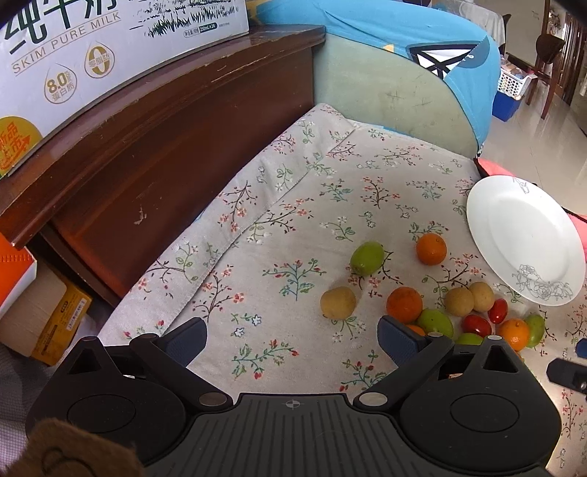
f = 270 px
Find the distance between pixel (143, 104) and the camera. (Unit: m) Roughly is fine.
0.15 meters.
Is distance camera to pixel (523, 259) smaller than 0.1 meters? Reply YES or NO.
NO.
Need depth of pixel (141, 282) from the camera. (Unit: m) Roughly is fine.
Somewhere near 0.22 meters.
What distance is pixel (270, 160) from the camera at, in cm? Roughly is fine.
Estimated at 32 centimeters.
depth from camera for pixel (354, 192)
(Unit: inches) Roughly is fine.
It's roughly 13 inches from the lens.
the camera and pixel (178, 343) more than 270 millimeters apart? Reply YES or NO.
NO.
